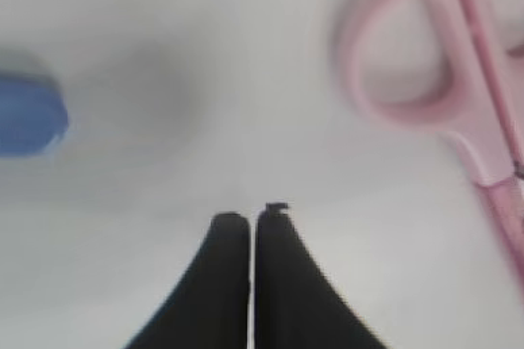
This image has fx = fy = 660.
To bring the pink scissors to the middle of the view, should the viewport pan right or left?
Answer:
Right.
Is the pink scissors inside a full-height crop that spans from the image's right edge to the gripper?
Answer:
Yes.
